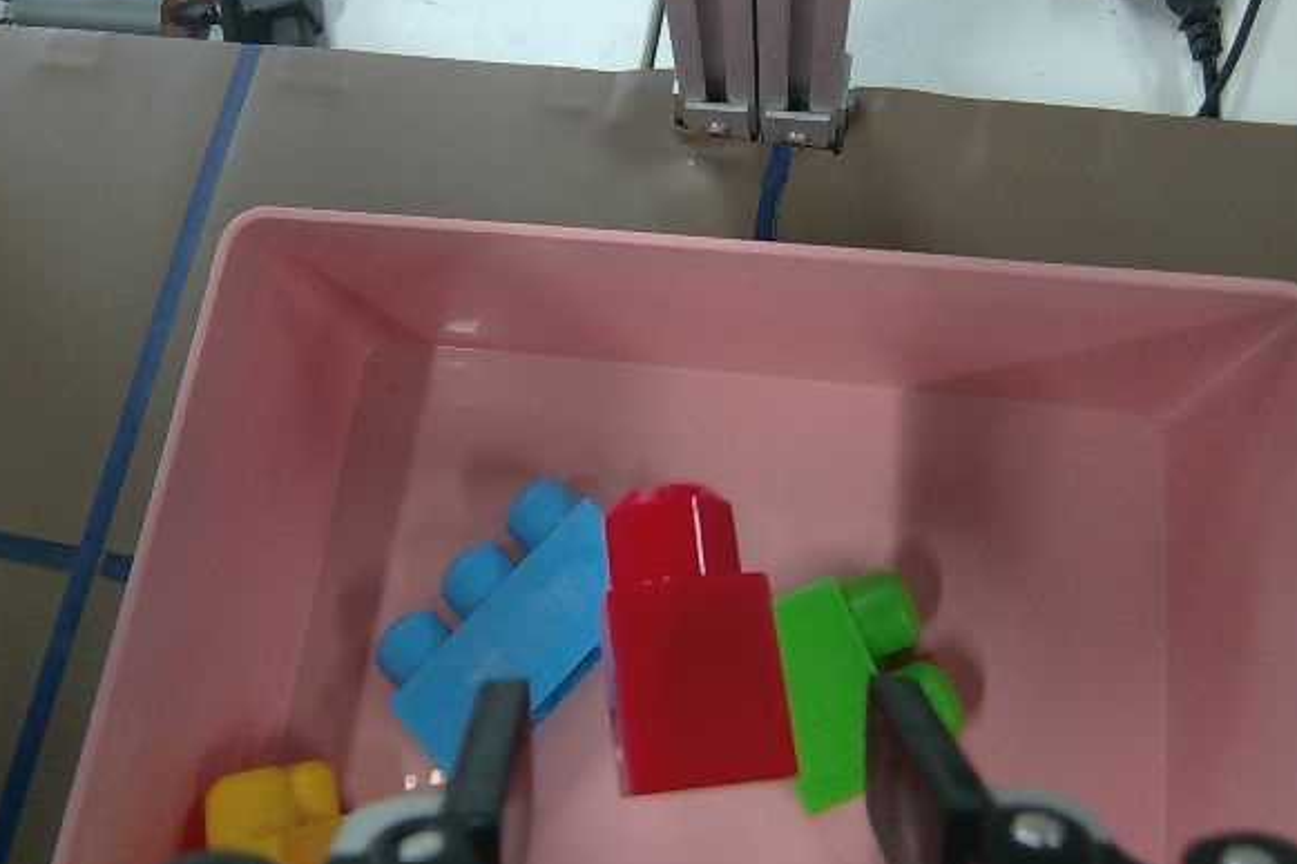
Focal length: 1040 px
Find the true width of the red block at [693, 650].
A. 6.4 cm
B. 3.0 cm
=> B. 3.0 cm
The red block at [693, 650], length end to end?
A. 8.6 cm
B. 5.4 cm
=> B. 5.4 cm
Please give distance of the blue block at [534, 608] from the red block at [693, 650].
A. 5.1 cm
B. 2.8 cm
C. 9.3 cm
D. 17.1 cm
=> D. 17.1 cm
